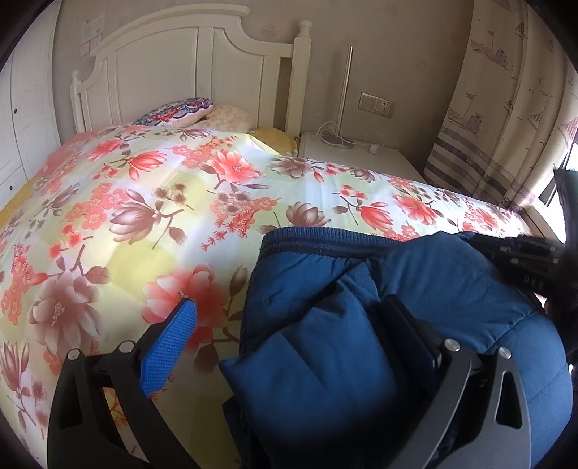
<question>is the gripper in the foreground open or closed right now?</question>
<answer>it's open, with its two fingers spread apart.</answer>
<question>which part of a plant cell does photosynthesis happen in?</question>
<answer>the chloroplasts</answer>
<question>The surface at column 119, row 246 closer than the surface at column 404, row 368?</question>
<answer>no</answer>
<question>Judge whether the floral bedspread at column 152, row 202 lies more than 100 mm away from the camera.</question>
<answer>yes</answer>
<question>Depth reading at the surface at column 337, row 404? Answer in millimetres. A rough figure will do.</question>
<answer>62</answer>
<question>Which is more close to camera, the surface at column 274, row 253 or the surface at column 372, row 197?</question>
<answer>surface at column 274, row 253</answer>
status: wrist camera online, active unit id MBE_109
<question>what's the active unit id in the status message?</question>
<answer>the active unit id is MBE_109.</answer>
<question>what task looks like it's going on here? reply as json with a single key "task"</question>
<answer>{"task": "handling a dark blue piece of fabric on a bed"}</answer>
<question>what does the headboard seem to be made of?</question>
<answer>painted wood, by the look of it</answer>
